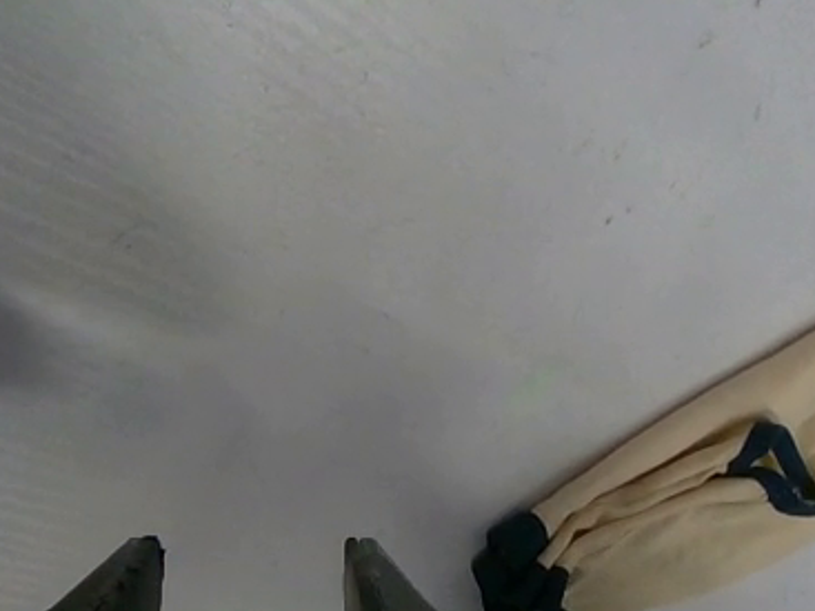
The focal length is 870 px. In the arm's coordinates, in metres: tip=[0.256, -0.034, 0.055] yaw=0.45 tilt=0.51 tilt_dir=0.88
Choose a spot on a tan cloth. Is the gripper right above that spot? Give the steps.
Tan cloth: pixel (651, 529)
Spot straight below the gripper: (161, 399)
Error right in the image ≈ 0.162 m
Error up in the image ≈ -0.099 m
Image right, in the arm's axes = (cos(yaw), sin(yaw)) = (cos(0.45), sin(0.45)) = (0.900, 0.435)
Image up, in the arm's axes = (-sin(yaw), cos(yaw)) = (-0.435, 0.900)
Move = error right × image right + error up × image up = 0.162 × (0.900, 0.435) + (-0.099) × (-0.435, 0.900) = (0.189, -0.019) m
Goal = tip + move = (0.256, -0.034) + (0.189, -0.019) = (0.445, -0.053) m
Distance to move = √(0.189² + (-0.019)²) = 0.190 m
Lined up (within 0.02 m)? 0.190 ≥ 0.02, so no
